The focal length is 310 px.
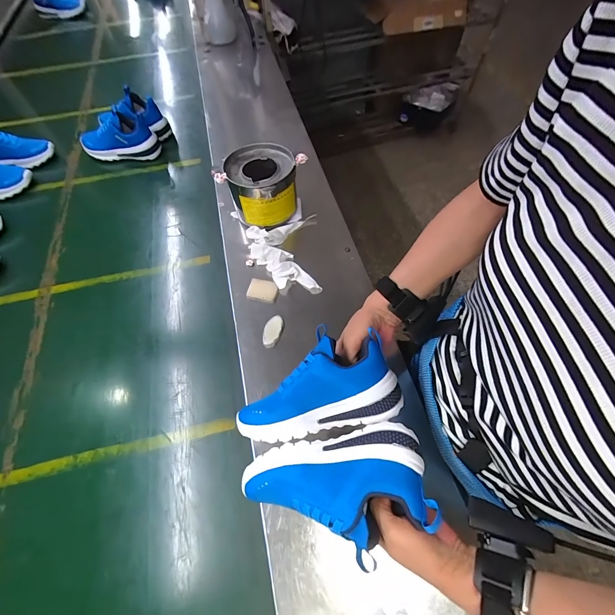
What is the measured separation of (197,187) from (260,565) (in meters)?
0.79

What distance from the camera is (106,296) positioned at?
0.63m

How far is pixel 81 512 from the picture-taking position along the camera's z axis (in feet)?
1.45

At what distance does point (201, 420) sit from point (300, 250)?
363 millimetres

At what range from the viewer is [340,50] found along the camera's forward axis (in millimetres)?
1361

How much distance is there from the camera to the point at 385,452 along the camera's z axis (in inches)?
12.73

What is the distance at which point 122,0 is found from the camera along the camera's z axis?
5.450ft

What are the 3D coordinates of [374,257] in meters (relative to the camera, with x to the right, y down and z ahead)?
(0.328, -0.245, 1.520)

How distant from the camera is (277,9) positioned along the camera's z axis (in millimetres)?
1232

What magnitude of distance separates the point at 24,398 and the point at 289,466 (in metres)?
0.49

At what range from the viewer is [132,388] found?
0.53m

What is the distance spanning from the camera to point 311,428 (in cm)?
36.8

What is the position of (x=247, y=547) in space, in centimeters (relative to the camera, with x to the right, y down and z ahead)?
(-8.0, 32.1, 41.6)

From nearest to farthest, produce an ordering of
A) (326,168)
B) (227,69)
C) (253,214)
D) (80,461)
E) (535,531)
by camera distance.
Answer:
(535,531) < (80,461) < (253,214) < (227,69) < (326,168)

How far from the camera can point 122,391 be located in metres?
0.53

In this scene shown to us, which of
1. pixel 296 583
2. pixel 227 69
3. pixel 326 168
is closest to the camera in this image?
pixel 296 583

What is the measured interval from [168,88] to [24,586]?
54.34 inches

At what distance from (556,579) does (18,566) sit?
61.6 cm

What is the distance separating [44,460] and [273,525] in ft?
1.20

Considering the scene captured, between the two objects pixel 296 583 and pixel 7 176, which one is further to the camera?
pixel 7 176

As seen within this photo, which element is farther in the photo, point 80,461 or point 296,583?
point 80,461

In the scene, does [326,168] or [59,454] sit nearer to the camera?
[59,454]

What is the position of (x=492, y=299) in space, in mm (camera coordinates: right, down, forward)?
(163, -7, 274)
